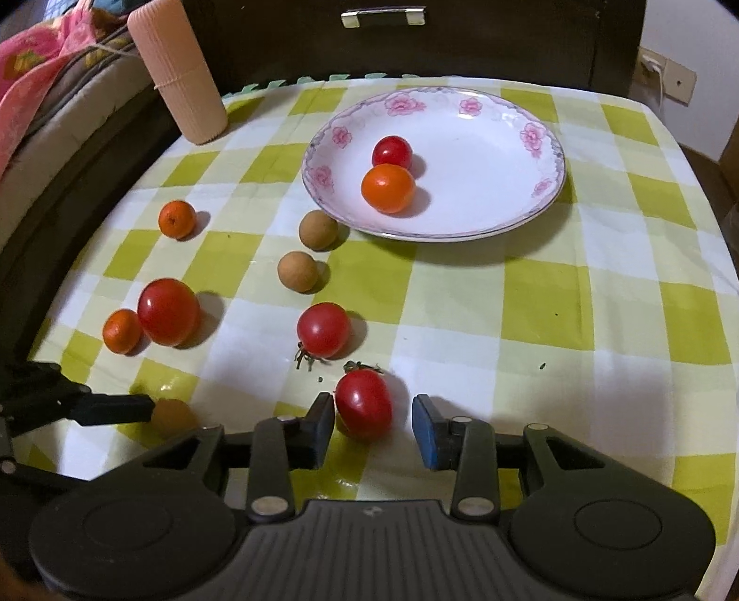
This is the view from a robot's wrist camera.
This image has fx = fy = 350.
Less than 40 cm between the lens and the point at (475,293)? yes
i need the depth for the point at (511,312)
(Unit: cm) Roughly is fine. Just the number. 18
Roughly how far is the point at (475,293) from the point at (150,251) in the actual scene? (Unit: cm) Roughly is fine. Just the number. 26
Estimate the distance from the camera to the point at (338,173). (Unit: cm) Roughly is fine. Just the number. 25
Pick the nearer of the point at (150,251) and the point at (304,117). point at (150,251)
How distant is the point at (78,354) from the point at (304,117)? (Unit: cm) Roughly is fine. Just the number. 31
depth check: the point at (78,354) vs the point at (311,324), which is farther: point at (78,354)
